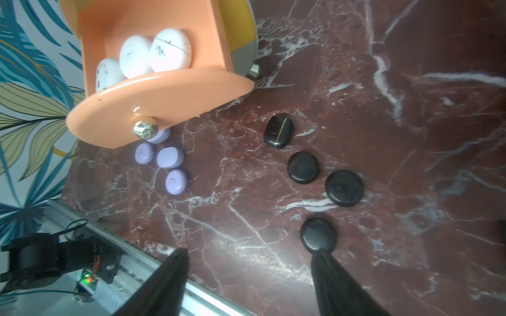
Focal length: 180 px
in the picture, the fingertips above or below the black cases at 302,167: below
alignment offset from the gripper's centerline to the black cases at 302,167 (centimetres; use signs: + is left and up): -8.2, -4.9
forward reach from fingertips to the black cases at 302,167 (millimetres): 176
